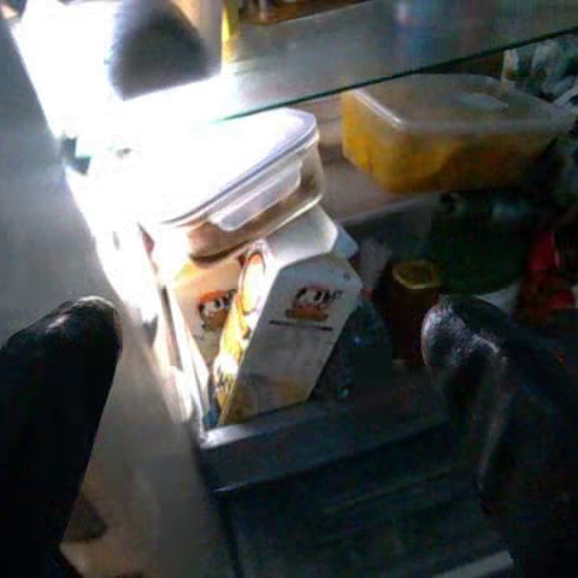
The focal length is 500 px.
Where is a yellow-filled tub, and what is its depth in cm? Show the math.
Pixel: (443, 127)
Endpoints: (341, 139), (572, 122)
Size in pixels = sqrt((572 - 341)**2 + (139 - 122)**2) = 232 px
Actual size ~ 17.6 cm
Distance = focal length * actual size / size in pixels = 500 * 17.6 / 232 = 37.9 cm
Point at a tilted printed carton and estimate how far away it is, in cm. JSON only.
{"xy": [281, 318], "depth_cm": 36.2}
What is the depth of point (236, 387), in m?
0.398
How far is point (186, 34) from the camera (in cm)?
27.1
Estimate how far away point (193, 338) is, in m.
0.447
